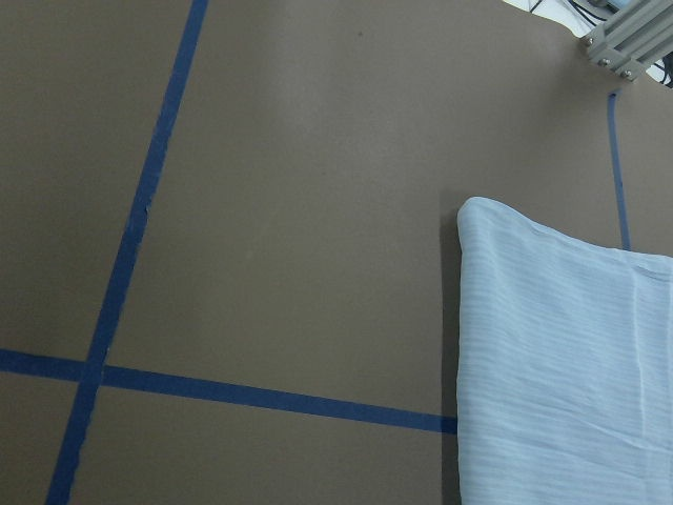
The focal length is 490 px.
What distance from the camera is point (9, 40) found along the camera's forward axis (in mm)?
275

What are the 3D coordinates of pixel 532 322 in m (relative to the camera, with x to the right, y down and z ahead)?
(0.146, 0.050, 0.364)

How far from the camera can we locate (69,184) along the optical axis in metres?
0.265

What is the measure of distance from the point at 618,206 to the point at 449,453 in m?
0.292

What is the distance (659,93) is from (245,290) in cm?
52.9

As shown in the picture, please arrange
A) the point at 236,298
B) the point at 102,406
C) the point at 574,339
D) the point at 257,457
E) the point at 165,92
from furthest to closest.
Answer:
1. the point at 574,339
2. the point at 165,92
3. the point at 236,298
4. the point at 257,457
5. the point at 102,406

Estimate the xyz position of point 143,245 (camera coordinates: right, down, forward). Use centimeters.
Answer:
(-10.7, -0.5, 27.0)

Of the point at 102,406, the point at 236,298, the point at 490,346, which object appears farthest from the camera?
the point at 490,346

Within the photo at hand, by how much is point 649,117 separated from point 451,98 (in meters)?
0.264

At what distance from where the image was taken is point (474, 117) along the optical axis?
41.0 cm

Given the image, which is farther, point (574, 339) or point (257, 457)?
point (574, 339)

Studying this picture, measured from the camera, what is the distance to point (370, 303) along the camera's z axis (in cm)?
31.5

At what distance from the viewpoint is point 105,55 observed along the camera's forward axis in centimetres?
29.6

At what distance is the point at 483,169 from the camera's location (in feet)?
1.295

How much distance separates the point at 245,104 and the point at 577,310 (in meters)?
0.297

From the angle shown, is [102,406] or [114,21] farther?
[114,21]

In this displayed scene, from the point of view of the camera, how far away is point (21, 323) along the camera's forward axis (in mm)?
236

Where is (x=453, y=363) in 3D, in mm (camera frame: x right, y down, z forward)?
(78, 72, 327)

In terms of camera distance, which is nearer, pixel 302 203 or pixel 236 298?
pixel 236 298

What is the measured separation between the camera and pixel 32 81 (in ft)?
0.897

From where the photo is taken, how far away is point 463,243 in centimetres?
35.7

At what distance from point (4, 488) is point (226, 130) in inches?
8.71

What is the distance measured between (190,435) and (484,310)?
0.685 ft
